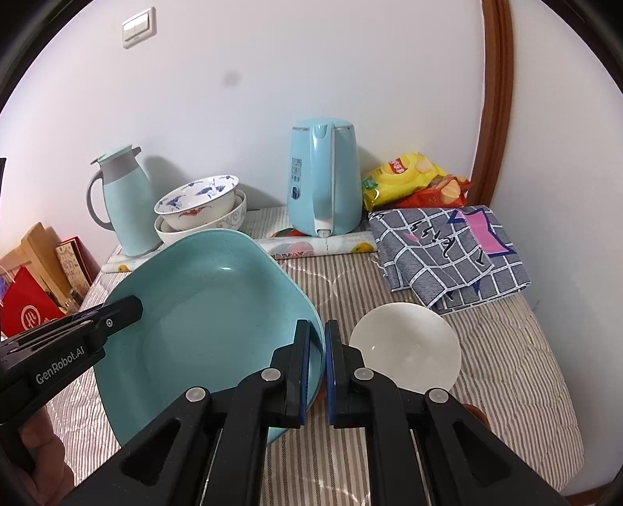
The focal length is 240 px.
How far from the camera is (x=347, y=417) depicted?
0.061 m

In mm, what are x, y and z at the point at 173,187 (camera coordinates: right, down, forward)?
(-338, -164, 509)

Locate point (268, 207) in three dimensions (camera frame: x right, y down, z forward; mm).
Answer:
(-103, -111, 569)

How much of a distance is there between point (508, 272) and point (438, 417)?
39.7 centimetres

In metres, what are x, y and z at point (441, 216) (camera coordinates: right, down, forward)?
(0.219, -0.065, 0.363)

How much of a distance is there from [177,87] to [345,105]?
1.203ft

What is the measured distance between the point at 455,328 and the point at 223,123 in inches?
22.38

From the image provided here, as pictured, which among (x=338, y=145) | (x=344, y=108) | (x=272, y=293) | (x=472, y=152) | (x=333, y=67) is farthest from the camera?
(x=472, y=152)

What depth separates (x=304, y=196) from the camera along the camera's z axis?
40.3 cm

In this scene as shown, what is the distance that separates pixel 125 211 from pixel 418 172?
1.975 feet

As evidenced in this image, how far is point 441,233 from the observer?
36.0 centimetres

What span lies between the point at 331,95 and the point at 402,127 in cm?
17.4

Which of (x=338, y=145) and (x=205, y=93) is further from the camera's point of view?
(x=205, y=93)

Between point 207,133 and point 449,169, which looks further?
point 449,169

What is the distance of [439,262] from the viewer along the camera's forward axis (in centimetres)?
32.9

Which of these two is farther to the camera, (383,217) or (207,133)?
(207,133)

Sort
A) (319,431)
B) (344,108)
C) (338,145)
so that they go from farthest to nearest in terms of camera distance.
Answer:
(344,108) > (338,145) > (319,431)

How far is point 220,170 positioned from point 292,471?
56.0cm

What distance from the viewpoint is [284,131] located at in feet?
1.529

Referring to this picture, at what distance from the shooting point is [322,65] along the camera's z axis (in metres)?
0.379

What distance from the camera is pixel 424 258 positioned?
1.033 feet

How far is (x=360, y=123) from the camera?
0.462 meters

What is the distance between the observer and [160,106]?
0.386 m
